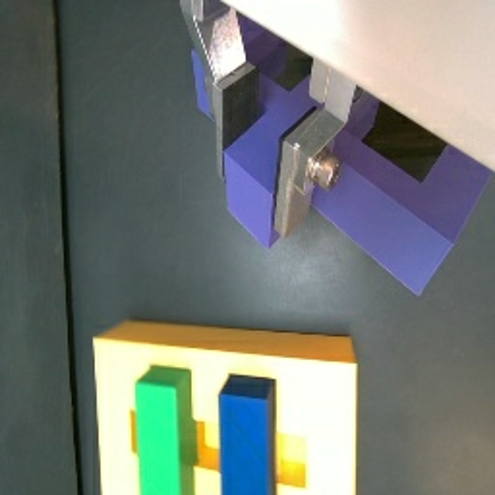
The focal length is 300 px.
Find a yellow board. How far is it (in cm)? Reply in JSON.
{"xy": [316, 376], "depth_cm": 22.9}
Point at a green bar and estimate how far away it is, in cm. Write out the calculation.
Pixel: (167, 451)
Edges: (137, 432), (193, 430)
Size in the image = √((193 − 137)² + (432 − 430)²) = 56 px
Real size ≈ 4.5 cm
Depth = focal length × real size / size in the image = 300 × 4.5 / 56 = 24.1 cm
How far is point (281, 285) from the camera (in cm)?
28.6
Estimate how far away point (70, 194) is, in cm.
34.1
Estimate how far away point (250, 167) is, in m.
0.146
